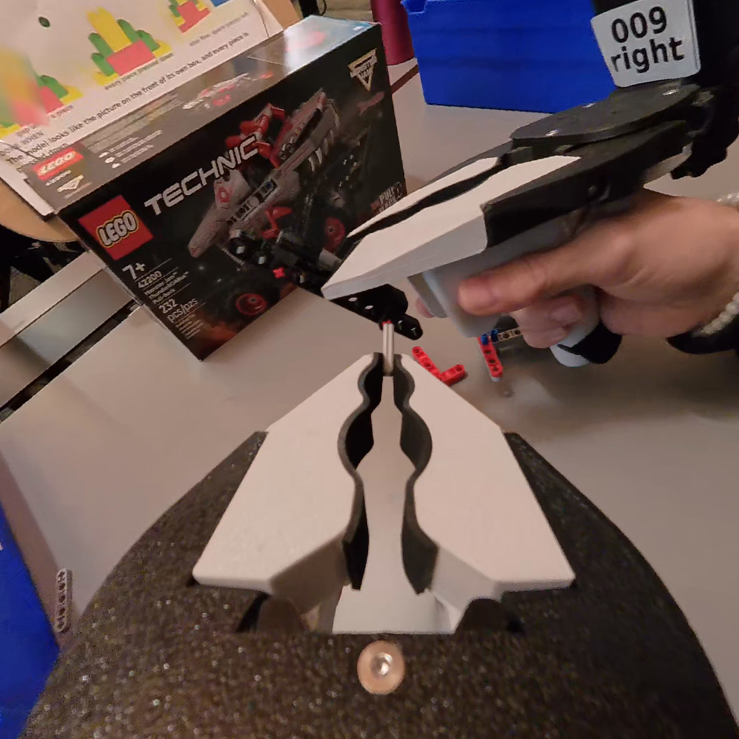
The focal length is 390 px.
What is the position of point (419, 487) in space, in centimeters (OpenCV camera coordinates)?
(1.1, 2.5, 7.9)

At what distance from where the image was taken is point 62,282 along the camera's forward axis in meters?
0.49

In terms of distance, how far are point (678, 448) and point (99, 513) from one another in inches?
14.88

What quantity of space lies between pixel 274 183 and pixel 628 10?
0.23 meters

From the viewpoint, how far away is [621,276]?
156mm

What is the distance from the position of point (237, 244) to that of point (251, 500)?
0.10 metres

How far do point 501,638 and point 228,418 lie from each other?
0.924 feet

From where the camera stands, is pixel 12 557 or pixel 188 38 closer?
pixel 12 557

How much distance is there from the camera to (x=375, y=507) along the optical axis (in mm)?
232

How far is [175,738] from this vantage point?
4.1cm

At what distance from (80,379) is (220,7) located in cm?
36.1

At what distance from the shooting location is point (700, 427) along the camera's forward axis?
0.699 ft

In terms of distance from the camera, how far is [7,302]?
180.6 centimetres

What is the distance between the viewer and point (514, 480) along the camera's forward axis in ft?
0.26

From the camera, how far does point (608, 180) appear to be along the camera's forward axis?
0.13m

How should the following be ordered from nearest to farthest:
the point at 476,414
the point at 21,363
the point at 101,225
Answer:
the point at 476,414, the point at 101,225, the point at 21,363

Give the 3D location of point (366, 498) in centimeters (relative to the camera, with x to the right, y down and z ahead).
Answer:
(-0.1, 8.1, 23.7)

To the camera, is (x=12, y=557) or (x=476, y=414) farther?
(x=12, y=557)

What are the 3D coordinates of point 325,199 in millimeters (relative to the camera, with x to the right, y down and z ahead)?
(-36, -144, 352)

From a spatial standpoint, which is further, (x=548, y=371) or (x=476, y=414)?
(x=548, y=371)

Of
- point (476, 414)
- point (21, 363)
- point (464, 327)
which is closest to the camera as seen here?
point (476, 414)

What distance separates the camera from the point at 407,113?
542 millimetres

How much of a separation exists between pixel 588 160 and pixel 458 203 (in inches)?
1.74
